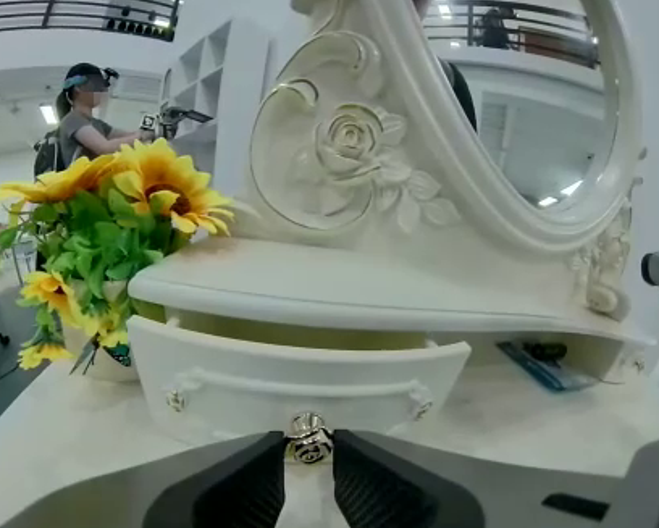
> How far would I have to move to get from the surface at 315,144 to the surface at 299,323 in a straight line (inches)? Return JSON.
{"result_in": 6.2}
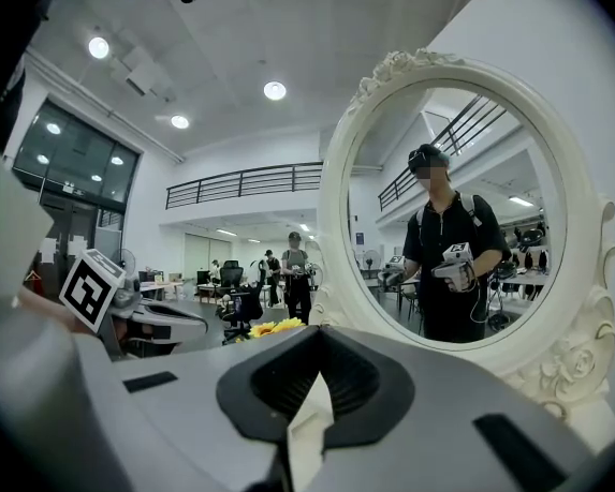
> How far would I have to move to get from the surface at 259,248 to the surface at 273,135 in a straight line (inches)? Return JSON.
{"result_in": 142.0}
